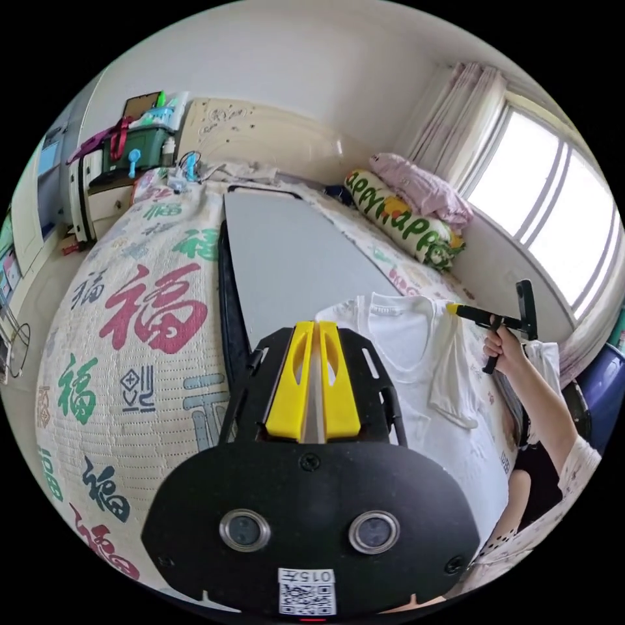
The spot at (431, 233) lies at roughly 142.9 cm from the camera.
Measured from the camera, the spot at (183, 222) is 73.7 cm away.
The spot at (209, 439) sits 29.6 cm from the camera.
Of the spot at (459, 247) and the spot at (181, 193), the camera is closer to the spot at (181, 193).
